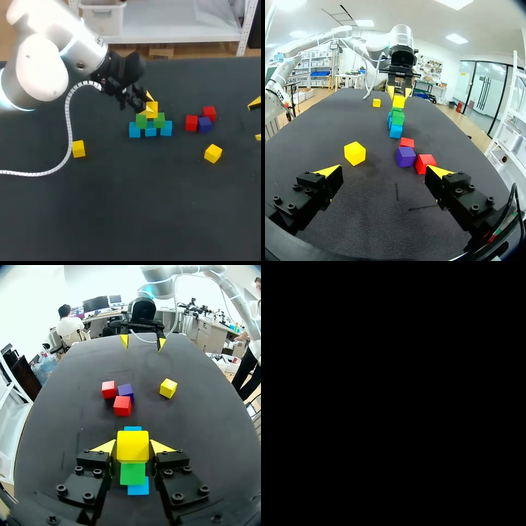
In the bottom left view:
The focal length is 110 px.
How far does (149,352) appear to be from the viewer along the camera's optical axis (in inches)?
16.63

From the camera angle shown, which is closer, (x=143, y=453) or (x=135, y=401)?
(x=143, y=453)

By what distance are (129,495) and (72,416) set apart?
0.212m

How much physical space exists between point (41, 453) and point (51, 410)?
128 mm

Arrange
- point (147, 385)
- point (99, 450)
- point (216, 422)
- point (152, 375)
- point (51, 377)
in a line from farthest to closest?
point (51, 377) → point (152, 375) → point (147, 385) → point (216, 422) → point (99, 450)

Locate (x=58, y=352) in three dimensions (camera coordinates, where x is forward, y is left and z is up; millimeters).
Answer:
(1801, 1408, 850)

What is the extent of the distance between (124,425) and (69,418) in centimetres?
13.7

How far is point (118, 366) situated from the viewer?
0.369 meters

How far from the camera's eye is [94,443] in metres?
0.203

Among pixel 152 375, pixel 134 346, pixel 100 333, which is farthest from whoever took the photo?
pixel 100 333

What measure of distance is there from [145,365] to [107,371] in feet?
0.405

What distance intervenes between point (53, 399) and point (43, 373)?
5.768 feet

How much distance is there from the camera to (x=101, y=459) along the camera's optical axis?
68 mm

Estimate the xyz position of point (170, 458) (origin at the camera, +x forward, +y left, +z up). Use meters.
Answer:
(0.067, -0.027, -0.043)

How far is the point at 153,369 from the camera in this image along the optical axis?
34.8 cm

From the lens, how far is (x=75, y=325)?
1.429 m

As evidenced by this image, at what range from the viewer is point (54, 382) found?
1.163 feet

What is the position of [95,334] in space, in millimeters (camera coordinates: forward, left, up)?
(2390, 848, 1477)

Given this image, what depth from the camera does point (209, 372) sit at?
32.5cm

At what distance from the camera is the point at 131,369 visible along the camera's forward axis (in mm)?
355

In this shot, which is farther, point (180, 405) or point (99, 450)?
point (180, 405)

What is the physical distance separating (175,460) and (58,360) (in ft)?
7.825

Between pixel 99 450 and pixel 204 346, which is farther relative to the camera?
pixel 204 346
